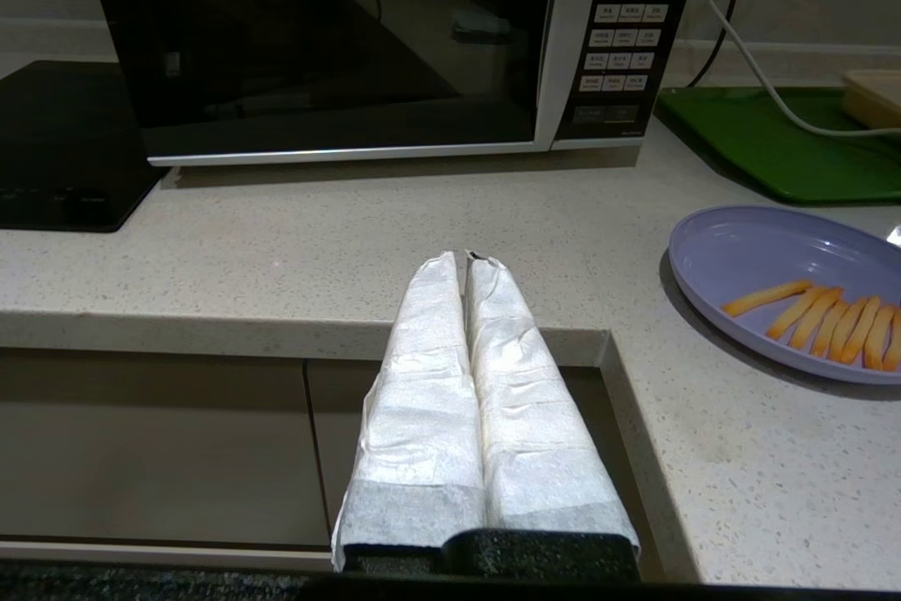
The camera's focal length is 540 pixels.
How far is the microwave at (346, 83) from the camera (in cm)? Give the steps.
Real span ≈ 47.6 cm
Edge pixels: (127, 83), (660, 83)
Span in the image = 660 − 127 = 533 px
Distance from the camera = focal length × real span ÷ span in the image = 540 × 47.6 ÷ 533 = 48.2 cm
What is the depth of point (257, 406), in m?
0.47
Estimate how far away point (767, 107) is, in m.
0.69
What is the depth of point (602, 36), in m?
0.47
